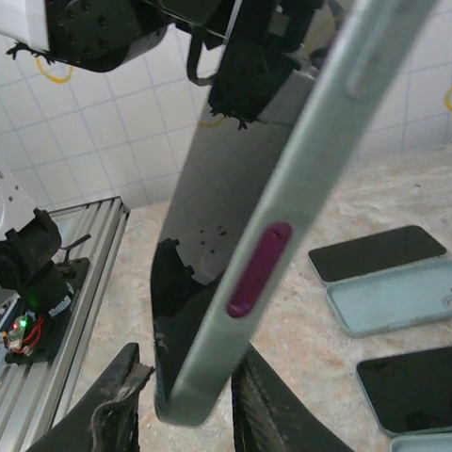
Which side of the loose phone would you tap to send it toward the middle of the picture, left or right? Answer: right
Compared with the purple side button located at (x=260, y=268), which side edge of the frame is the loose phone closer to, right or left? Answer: right
